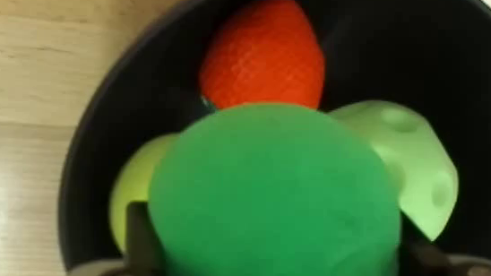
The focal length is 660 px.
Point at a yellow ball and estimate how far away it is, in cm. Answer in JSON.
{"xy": [132, 185], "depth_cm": 23.9}
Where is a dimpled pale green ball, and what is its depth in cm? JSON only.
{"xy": [386, 123], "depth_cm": 23.9}
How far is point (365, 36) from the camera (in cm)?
25.6
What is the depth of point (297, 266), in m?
0.141
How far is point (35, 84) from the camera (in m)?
0.263
